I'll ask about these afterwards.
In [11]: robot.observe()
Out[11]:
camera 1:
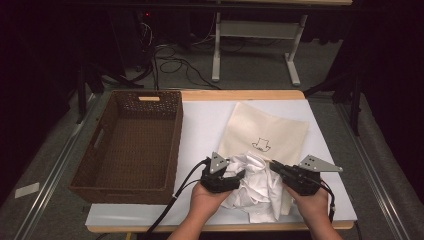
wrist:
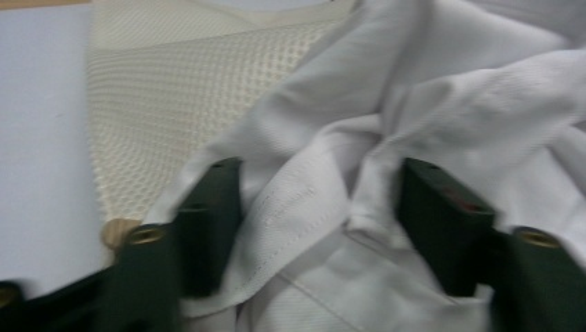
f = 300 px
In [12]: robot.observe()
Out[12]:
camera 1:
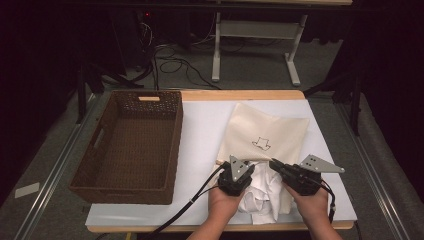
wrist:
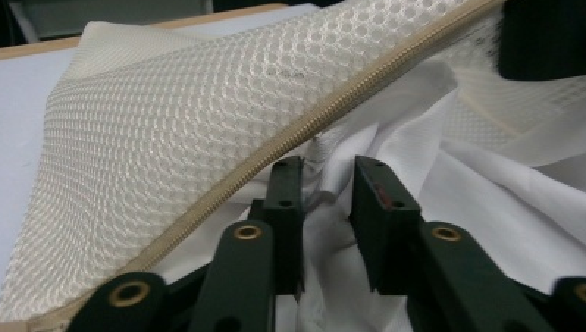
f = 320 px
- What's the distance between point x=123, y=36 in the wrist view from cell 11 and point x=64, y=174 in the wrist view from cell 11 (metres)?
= 0.162
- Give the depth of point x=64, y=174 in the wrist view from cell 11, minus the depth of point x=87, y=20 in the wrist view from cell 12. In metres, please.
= -1.188
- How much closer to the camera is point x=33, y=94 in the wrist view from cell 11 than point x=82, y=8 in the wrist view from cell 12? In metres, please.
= 1.115
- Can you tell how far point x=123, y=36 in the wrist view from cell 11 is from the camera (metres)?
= 0.272
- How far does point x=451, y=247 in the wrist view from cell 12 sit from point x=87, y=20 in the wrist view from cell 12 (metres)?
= 1.699
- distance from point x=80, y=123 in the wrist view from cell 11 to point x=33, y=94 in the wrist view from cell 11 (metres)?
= 0.048
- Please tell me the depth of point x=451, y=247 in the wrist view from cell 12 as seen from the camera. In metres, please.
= 0.064
